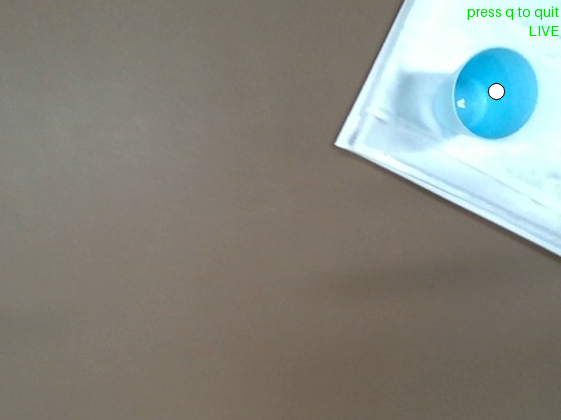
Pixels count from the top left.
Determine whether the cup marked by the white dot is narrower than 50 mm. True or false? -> false
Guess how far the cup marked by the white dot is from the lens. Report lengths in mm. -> about 483 mm
